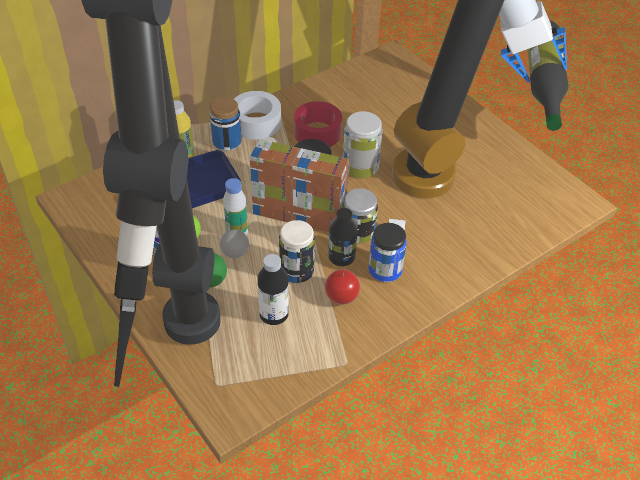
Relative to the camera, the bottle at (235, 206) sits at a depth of 1.61 meters.
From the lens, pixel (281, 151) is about 1.62 meters away.
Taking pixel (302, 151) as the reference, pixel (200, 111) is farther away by 0.54 meters.
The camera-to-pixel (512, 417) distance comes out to 2.40 meters.
